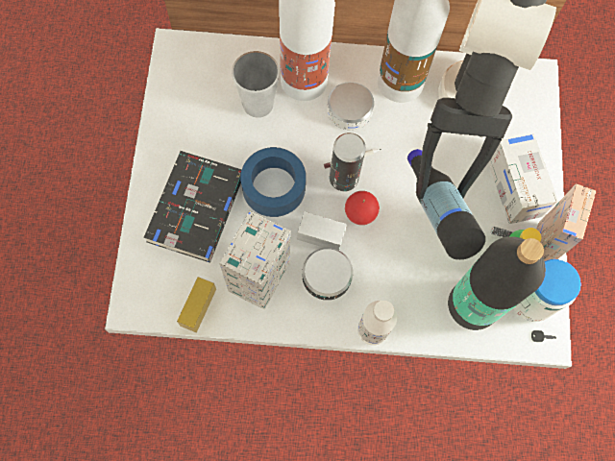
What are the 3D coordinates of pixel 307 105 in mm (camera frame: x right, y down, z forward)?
(1, -233, 1339)

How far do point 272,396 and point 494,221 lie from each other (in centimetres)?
88.3

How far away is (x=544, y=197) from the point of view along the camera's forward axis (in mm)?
1203

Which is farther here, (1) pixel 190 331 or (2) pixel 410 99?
(2) pixel 410 99

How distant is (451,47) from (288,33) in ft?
1.781

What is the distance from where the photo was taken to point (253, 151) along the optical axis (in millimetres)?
1305

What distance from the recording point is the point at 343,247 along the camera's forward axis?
1.250m

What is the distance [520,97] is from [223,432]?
111.7 cm

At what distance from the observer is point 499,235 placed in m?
1.252

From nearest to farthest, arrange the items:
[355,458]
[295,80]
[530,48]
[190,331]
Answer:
[530,48] < [190,331] < [295,80] < [355,458]

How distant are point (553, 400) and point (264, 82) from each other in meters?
1.193

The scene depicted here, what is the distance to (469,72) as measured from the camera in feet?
3.239

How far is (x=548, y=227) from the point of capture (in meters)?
1.183

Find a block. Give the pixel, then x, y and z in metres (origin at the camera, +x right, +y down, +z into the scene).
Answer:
(321,230), at (0.024, 0.001, 1.217)

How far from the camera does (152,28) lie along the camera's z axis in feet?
7.421

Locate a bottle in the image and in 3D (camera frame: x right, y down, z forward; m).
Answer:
(377, 322), at (0.105, 0.138, 1.079)

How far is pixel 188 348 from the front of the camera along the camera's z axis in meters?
1.936

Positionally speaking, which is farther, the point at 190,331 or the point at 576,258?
the point at 576,258

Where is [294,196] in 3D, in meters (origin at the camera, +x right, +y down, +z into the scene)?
(-0.022, -0.058, 1.227)
